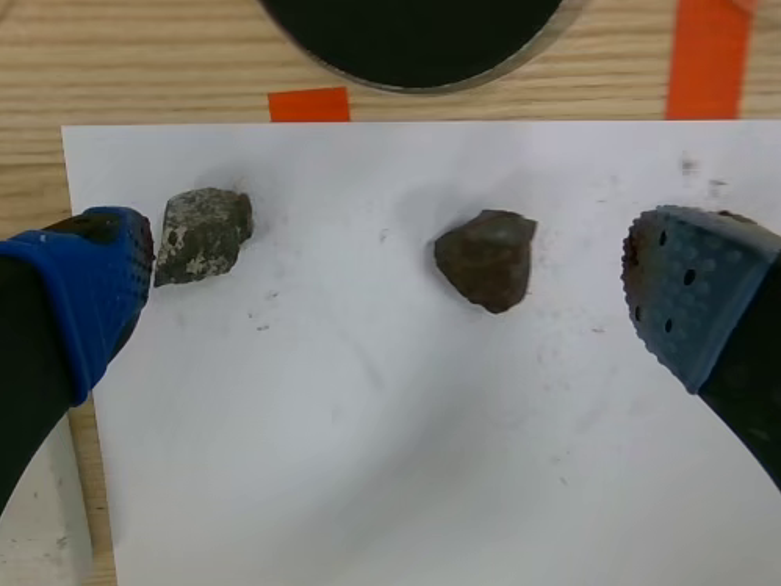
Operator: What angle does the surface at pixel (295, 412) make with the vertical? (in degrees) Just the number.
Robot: 90
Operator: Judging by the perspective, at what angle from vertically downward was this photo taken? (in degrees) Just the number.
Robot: 21
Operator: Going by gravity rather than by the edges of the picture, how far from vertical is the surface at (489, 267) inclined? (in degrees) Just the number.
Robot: 52
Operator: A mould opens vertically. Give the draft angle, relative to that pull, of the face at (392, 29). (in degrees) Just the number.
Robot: 89
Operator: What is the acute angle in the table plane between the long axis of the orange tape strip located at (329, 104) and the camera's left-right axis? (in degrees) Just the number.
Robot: 2
